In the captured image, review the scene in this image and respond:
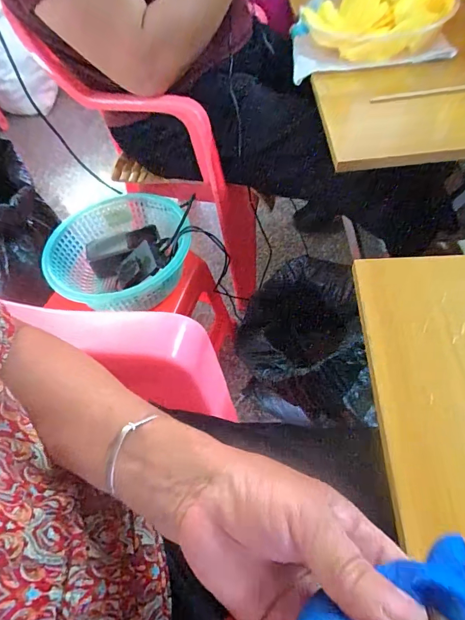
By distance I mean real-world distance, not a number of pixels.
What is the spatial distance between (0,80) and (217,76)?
62.80 inches

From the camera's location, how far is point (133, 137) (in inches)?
28.53

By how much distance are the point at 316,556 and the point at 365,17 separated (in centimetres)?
79.9

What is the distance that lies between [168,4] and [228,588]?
0.683 m

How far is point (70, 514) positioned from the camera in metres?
0.248

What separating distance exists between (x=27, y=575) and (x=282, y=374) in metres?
0.440

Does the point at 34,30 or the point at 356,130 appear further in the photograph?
the point at 34,30

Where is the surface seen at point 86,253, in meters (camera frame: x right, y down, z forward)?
(-0.263, -0.101, 0.685)

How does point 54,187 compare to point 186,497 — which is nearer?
point 186,497

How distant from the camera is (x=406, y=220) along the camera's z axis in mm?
837

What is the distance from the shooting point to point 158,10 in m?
0.548

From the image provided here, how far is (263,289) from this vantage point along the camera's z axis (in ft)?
2.516

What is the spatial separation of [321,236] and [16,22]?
2.628 feet

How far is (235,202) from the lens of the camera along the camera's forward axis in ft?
2.539

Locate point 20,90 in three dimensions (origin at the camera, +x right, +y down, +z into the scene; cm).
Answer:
(-91.8, -95.0, 164.5)

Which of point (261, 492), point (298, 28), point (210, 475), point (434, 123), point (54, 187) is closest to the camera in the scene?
point (261, 492)

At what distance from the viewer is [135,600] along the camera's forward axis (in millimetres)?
259

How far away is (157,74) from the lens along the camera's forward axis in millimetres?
581

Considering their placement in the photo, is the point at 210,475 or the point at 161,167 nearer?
the point at 210,475

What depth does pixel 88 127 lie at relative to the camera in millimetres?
1723

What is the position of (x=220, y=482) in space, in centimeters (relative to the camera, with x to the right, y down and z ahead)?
(-0.6, 9.1, 19.9)

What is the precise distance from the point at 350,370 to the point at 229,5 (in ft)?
1.889

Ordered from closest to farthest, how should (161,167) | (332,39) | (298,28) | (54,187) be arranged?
(332,39) < (298,28) < (161,167) < (54,187)
